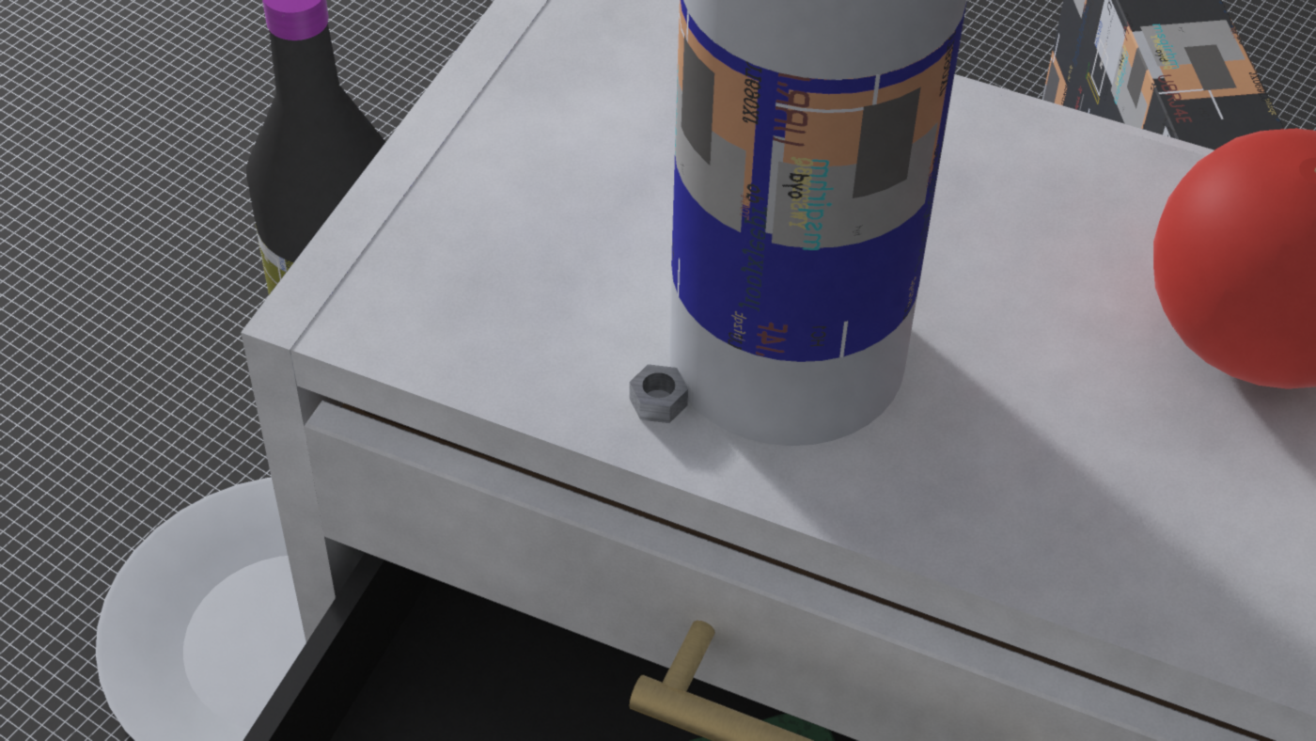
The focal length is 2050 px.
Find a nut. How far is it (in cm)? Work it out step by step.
Pixel: (658, 382)
Opposite edges: (630, 390), (688, 397)
Apparent size = sqrt((688 - 630)**2 + (397 - 390)**2) = 58 px
Real size ~ 1.8 cm
Distance from the camera = focal length * real size / apparent size = 2050 * 1.8 / 58 = 63.6 cm
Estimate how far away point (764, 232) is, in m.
0.564
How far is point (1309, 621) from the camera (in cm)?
59.4
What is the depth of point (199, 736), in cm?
104.5
